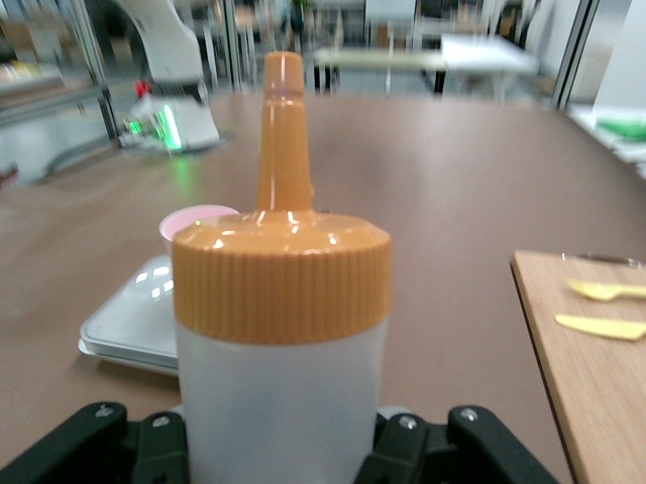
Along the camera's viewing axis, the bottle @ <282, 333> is 7.6 centimeters out.
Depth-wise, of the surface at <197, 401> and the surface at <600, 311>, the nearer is the surface at <197, 401>.
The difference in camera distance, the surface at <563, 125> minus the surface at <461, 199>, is 40.6 centimeters.
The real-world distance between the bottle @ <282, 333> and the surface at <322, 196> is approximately 62.5 centimeters.
